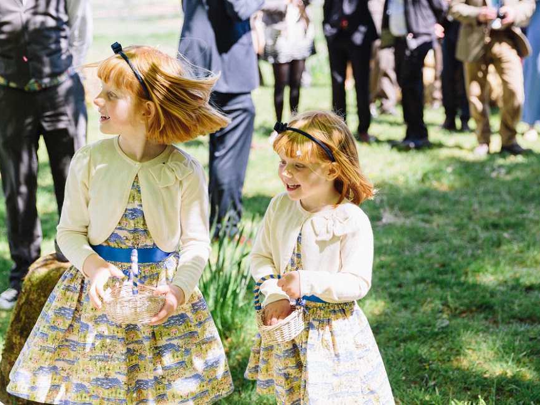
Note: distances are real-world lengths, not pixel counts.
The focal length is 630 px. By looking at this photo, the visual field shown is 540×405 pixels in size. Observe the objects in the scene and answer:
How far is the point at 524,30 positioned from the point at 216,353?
824cm

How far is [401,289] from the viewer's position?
12.9 feet

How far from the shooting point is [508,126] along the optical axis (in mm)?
6616

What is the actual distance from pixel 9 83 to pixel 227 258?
5.03ft

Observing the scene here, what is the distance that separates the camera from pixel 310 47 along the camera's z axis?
7300 mm

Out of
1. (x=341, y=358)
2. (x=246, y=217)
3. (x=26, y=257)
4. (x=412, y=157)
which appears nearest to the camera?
(x=341, y=358)

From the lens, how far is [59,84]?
349 centimetres

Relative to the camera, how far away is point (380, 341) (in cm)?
334

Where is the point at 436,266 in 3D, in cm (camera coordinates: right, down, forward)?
(113, 43, 427)

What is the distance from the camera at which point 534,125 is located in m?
7.28

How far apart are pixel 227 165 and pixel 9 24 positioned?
5.48 ft

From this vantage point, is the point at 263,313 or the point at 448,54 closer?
the point at 263,313

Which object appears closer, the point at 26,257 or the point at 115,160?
the point at 115,160

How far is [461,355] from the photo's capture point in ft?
10.4

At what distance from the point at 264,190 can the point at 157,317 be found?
386 centimetres

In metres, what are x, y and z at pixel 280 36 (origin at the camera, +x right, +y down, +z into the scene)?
(0.12, -1.89, 7.14)

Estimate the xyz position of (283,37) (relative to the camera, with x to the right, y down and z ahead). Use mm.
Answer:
(156, -1876, 7139)

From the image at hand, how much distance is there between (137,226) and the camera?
2.18 m

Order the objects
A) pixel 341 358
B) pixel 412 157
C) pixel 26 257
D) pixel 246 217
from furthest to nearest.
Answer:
1. pixel 412 157
2. pixel 246 217
3. pixel 26 257
4. pixel 341 358

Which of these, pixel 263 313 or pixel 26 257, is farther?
pixel 26 257

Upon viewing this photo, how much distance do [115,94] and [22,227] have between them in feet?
6.14

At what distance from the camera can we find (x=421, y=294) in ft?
12.7

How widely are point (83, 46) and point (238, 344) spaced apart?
191 centimetres
